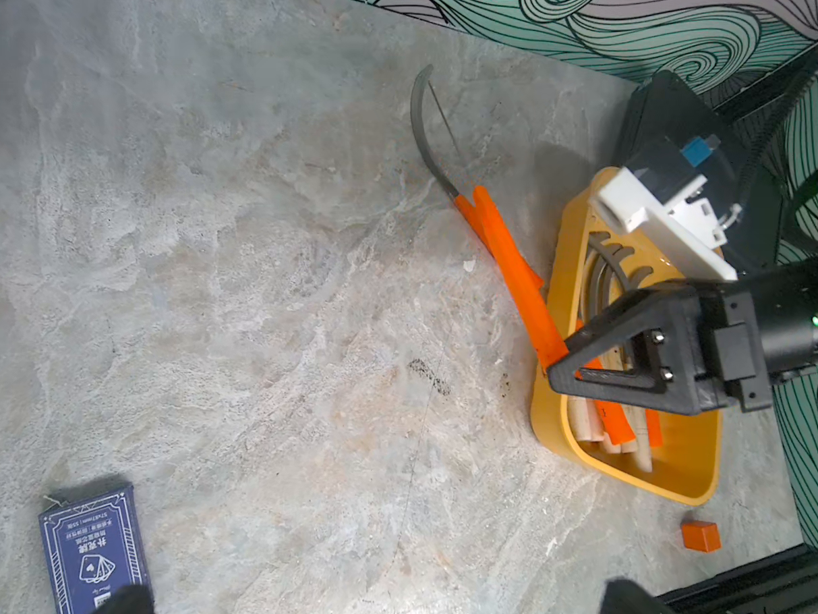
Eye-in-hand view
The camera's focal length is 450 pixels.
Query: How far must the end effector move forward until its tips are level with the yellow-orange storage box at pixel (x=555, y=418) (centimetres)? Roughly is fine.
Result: 33 cm
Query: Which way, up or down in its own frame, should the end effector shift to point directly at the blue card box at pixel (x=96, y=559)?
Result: down
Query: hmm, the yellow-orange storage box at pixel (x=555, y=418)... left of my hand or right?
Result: right
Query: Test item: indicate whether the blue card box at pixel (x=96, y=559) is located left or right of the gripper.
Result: left
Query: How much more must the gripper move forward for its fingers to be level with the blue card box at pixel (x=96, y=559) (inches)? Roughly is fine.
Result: 7 in
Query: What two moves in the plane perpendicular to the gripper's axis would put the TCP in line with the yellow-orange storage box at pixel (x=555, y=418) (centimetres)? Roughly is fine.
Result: right 19 cm, down 20 cm
